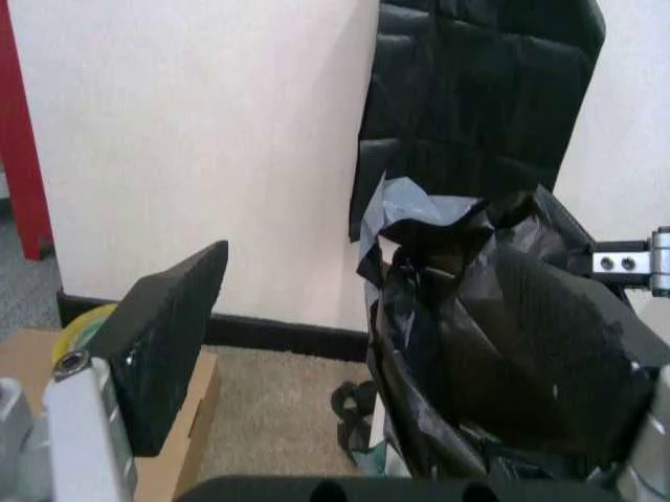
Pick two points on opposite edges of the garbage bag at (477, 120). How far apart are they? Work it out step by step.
Real size ≈ 28.0 cm
Endpoints: (363, 120), (575, 120)
Size in pixels = 575 - 363 = 212 px
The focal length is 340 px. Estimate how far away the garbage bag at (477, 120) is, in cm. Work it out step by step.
Distance from the camera = focal length × real size / size in pixels = 340 × 28.0 / 212 = 44.9 cm
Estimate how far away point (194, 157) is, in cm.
49.7
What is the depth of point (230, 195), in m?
0.516
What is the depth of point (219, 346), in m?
0.611
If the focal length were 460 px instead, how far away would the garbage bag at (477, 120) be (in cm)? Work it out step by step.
Distance from the camera = focal length × real size / size in pixels = 460 × 28.0 / 212 = 60.8 cm
